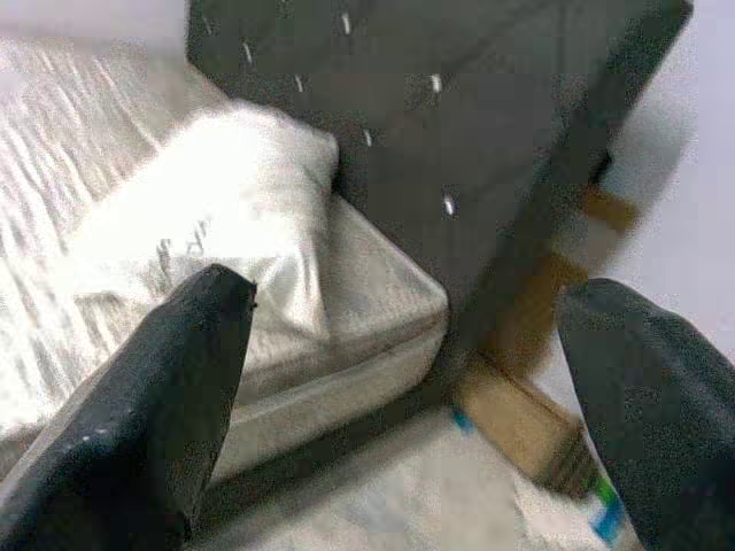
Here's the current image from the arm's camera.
### Give me the range from the camera to the spot at pixel (40,378).
[A] 42.8 inches [B] 20.6 inches
B

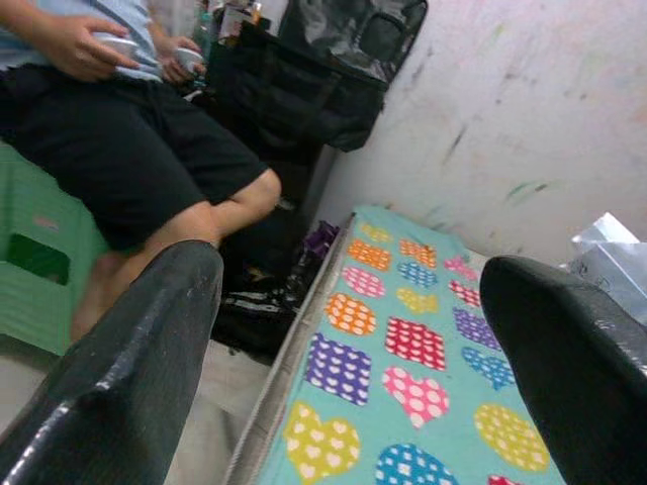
### Give me the range from the camera to the spot at pixel (188,209).
[A] 26.7 inches [B] 12.3 inches [C] 18.1 inches
A

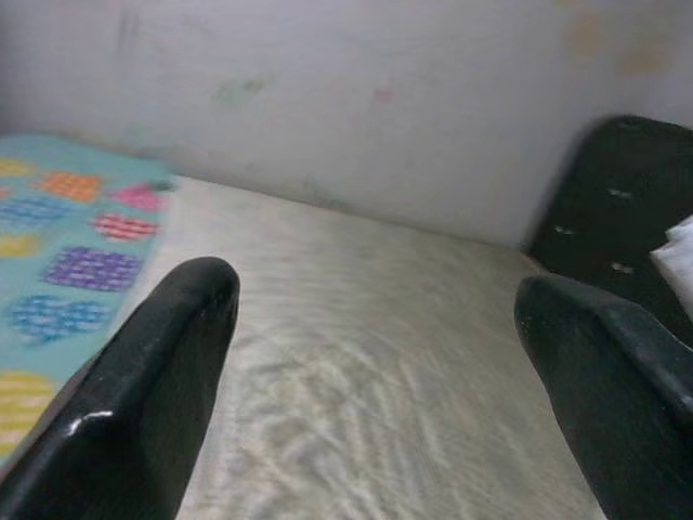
### Give me the range from the camera to the spot at pixel (261,300).
[A] 48.7 inches [B] 33.1 inches [C] 71.7 inches
B

